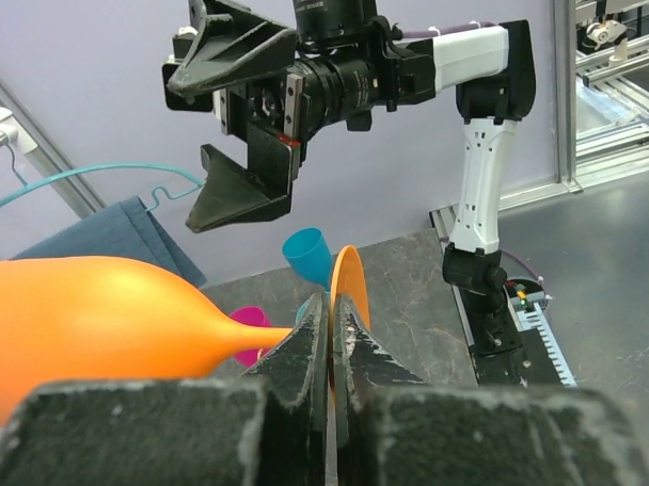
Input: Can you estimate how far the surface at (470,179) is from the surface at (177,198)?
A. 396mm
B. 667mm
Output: B.
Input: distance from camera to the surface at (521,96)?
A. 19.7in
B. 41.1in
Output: A.
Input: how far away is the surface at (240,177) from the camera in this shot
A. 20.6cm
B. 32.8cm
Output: B.
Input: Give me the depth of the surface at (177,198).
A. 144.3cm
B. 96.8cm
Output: B.
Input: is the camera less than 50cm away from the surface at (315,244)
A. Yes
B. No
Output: B.
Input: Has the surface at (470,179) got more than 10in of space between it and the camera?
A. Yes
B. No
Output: A.
